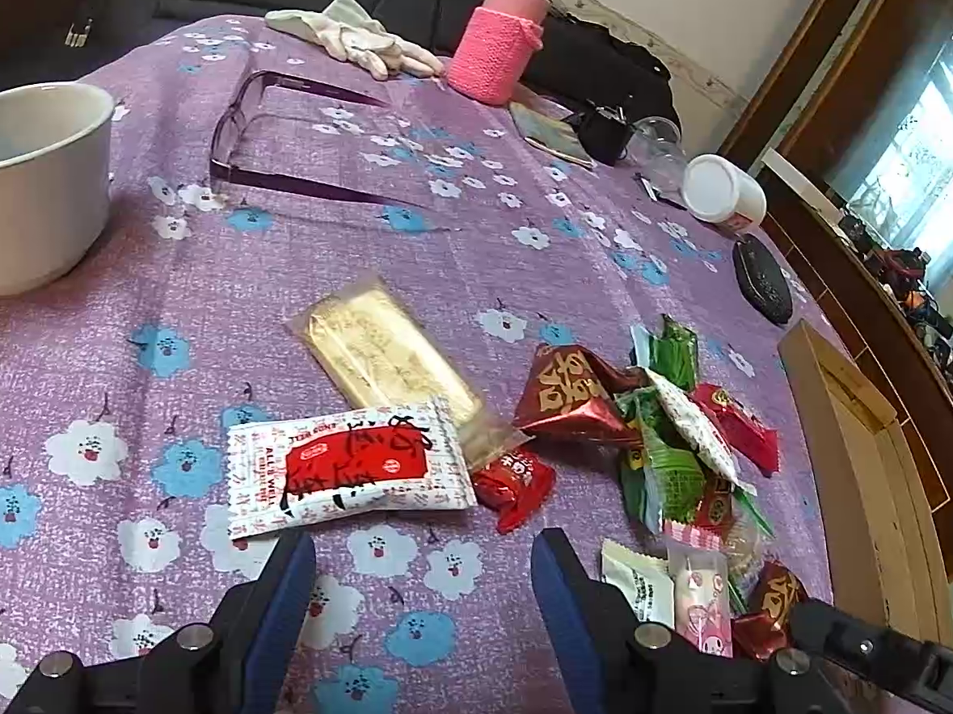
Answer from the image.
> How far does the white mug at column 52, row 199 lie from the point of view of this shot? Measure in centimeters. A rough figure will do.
12 cm
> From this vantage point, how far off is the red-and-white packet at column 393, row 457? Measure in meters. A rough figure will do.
0.15 m
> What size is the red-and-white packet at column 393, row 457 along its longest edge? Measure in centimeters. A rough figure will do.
7 cm
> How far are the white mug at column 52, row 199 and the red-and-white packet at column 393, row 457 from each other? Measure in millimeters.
149 mm
